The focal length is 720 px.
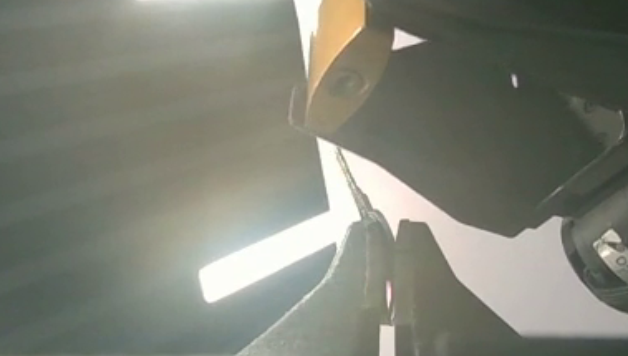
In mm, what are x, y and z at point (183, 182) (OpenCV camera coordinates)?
(-437, 14, 2532)

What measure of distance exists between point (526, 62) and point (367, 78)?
0.037m

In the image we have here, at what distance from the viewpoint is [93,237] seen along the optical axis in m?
2.281

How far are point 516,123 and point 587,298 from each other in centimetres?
57.0

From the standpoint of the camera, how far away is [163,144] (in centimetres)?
248.0

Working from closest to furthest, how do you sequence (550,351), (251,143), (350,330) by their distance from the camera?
1. (550,351)
2. (350,330)
3. (251,143)

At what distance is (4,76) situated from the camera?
6.821 ft

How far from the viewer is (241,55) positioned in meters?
2.730

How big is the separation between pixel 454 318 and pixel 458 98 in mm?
115

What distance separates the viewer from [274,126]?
2.847 m

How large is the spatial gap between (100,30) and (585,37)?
2302mm

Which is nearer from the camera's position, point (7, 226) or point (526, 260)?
point (526, 260)

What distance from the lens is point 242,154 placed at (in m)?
2.733

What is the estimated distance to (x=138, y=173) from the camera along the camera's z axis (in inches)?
94.74

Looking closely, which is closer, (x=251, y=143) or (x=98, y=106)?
(x=98, y=106)

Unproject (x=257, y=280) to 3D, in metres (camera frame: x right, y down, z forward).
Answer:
(-0.189, 0.360, 2.603)

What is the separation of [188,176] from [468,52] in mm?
2431

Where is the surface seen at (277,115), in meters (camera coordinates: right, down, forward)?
(-0.135, -0.250, 2.868)

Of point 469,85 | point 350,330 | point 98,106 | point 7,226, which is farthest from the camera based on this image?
point 98,106

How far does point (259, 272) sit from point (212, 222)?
0.813ft

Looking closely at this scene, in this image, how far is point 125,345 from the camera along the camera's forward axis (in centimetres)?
236.3

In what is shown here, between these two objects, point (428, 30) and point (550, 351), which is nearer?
point (550, 351)

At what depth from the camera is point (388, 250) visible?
0.399ft
